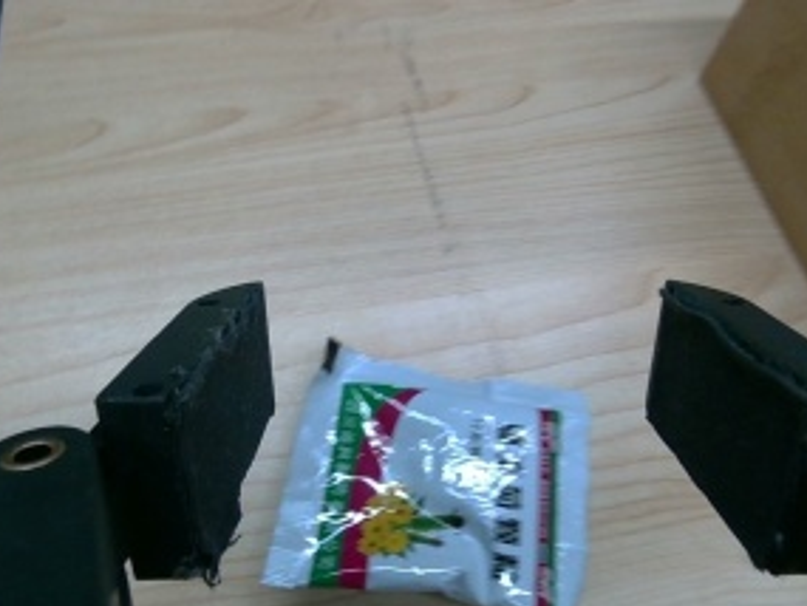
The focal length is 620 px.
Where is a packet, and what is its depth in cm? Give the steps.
Pixel: (437, 502)
Opposite edges: (293, 461), (584, 523)
Size in pixels = √((584 − 293)² + (523 − 461)²) = 298 px
True size ≈ 7.9 cm
Depth = focal length × true size / size in pixels = 620 × 7.9 / 298 = 16.4 cm
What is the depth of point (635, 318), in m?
0.202
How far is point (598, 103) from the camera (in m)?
0.251
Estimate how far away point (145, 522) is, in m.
0.068
